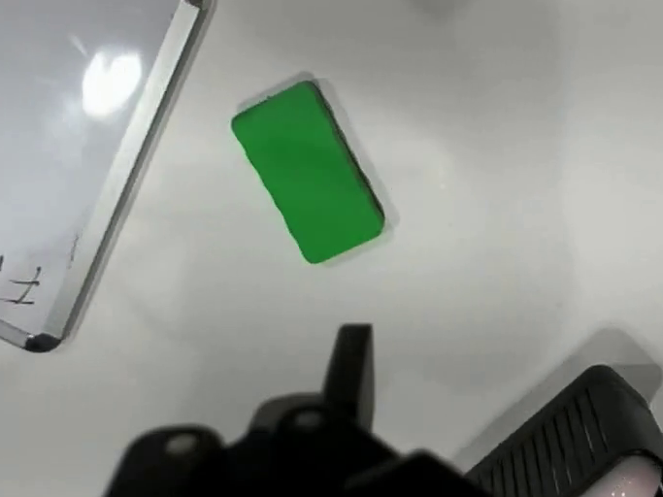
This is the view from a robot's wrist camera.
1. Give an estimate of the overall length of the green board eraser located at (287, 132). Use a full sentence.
The length of the green board eraser located at (287, 132) is about 10.4 centimeters.
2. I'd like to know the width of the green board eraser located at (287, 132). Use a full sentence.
Measured across, the green board eraser located at (287, 132) comes to 5.6 centimeters.
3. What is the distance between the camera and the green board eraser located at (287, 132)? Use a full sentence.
Seen from the camera, the green board eraser located at (287, 132) lies at a depth of 42.7 centimeters.
